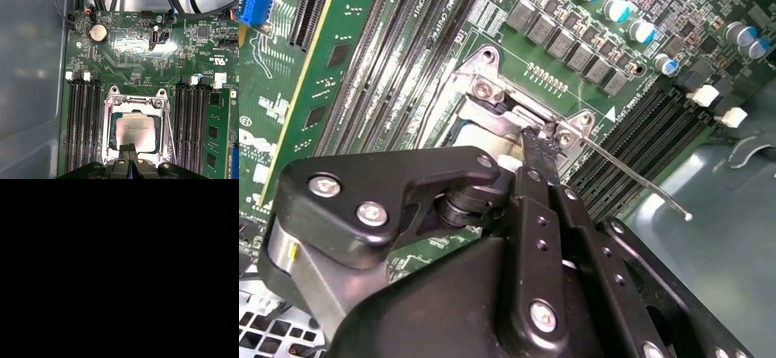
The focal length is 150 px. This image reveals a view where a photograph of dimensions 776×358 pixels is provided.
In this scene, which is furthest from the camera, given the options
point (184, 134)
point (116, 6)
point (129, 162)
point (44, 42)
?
point (116, 6)

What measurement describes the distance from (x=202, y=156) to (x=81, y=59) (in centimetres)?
17.9

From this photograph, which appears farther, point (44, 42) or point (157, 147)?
point (157, 147)

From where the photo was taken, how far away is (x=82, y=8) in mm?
198

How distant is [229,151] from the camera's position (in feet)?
0.548

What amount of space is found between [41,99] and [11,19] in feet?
0.234

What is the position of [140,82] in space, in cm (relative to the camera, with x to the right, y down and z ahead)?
(2.6, -1.0, 17.5)

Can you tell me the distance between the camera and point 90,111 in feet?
0.576

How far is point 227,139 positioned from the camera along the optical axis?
0.136 metres

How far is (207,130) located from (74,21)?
0.199 m

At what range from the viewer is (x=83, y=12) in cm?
16.1

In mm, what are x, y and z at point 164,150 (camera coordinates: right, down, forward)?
(53, 68, 169)

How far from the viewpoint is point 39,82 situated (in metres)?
0.138

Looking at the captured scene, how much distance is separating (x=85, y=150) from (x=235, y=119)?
17.8 centimetres

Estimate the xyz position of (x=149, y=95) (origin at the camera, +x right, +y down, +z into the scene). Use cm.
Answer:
(3.6, 0.5, 17.4)

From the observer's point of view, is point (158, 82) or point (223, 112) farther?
point (158, 82)

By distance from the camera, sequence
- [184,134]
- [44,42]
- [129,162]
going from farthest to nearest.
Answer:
[184,134], [44,42], [129,162]

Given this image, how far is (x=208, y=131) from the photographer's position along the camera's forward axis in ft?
0.521

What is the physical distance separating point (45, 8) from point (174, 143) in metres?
0.195

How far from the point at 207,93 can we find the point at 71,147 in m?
0.168

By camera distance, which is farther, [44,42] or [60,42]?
[60,42]

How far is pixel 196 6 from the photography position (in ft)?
0.582

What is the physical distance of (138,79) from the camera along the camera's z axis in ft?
0.575
